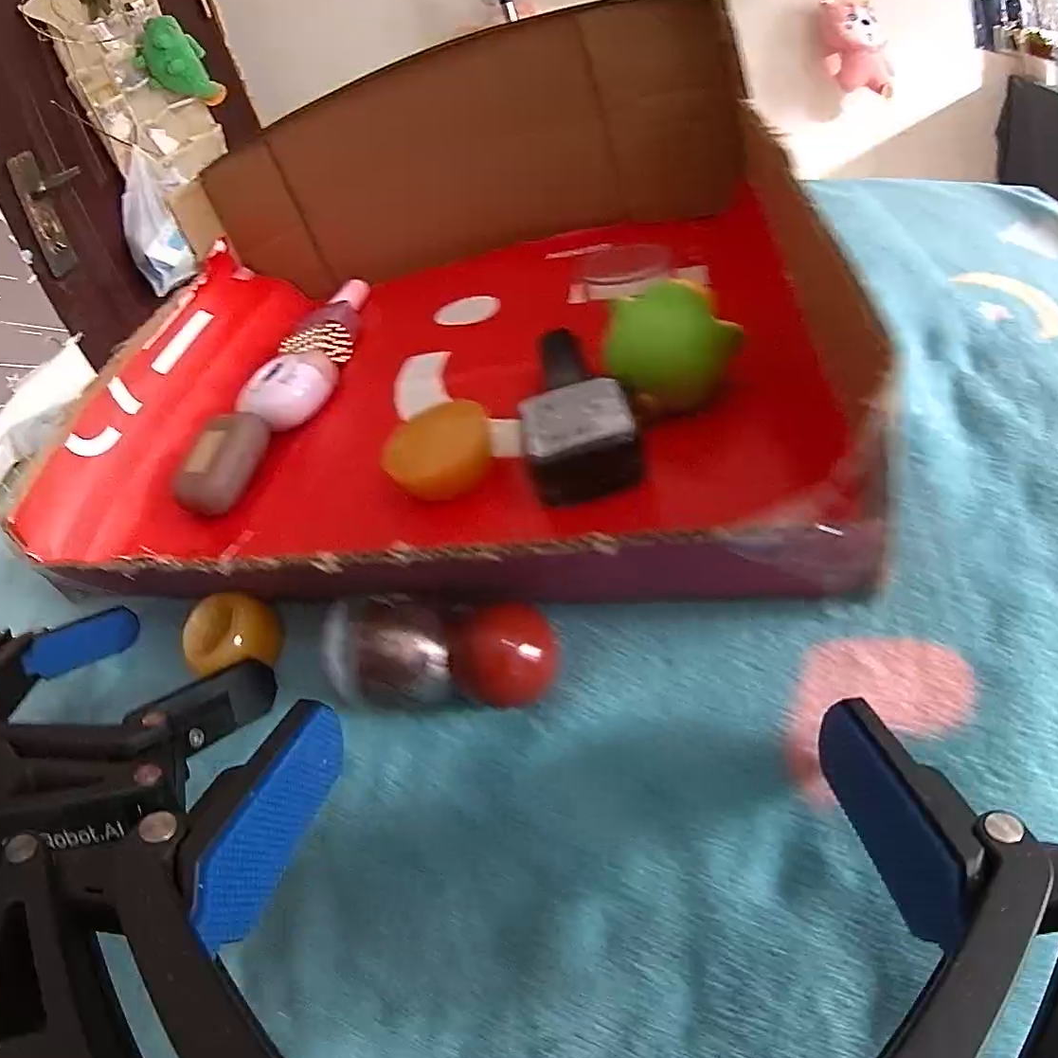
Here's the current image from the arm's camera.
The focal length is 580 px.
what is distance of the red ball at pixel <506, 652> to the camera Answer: 13 cm.
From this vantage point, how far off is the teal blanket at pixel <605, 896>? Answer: 10 cm.
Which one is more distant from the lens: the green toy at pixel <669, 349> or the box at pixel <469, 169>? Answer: The box.
